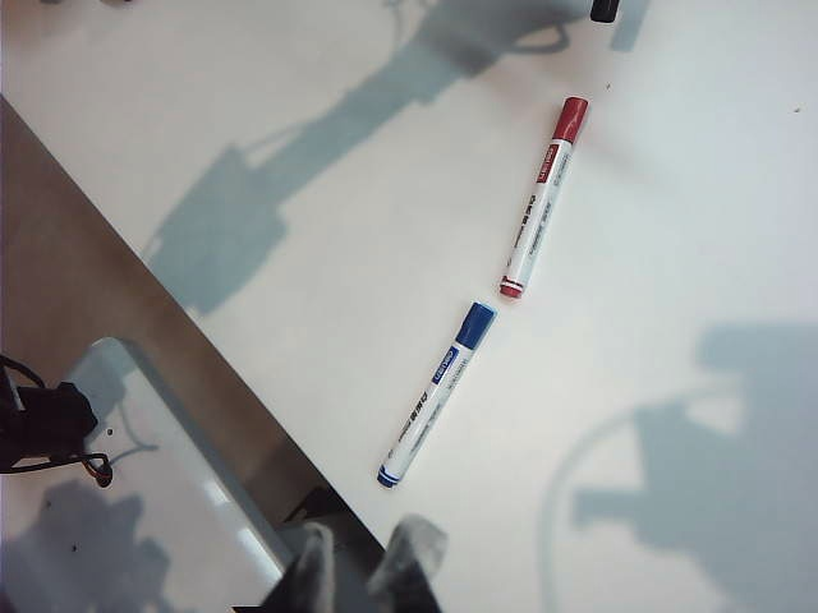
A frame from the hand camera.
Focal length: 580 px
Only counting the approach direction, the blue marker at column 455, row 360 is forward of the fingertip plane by 26.3 centimetres.
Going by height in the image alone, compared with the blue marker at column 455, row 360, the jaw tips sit lower.
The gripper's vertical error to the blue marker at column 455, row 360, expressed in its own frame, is 16.3 centimetres down.
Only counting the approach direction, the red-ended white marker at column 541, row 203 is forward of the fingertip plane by 31.9 centimetres.
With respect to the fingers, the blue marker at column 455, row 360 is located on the right.
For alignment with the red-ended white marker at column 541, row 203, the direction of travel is right.
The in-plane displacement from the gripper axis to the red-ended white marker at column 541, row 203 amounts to 8.9 centimetres right and 6.9 centimetres down.
